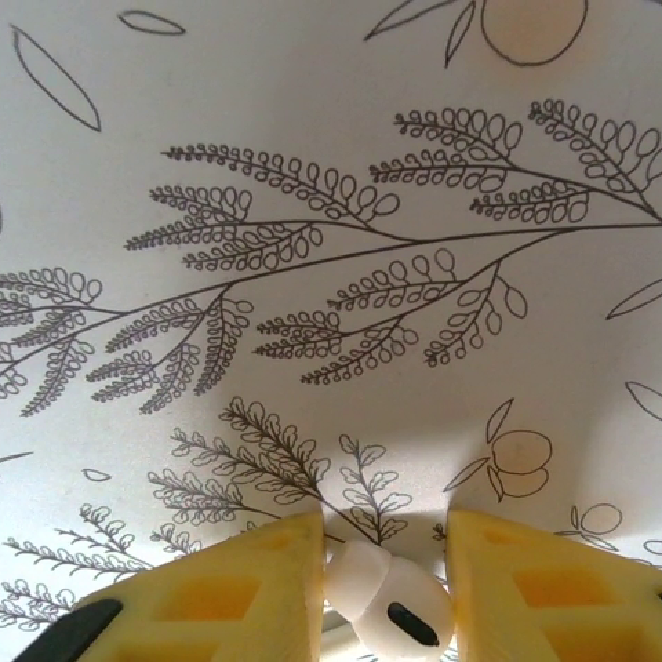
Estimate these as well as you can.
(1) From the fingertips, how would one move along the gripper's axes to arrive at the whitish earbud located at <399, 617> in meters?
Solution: 0.002 m to the right; 0.004 m down; 0.012 m back
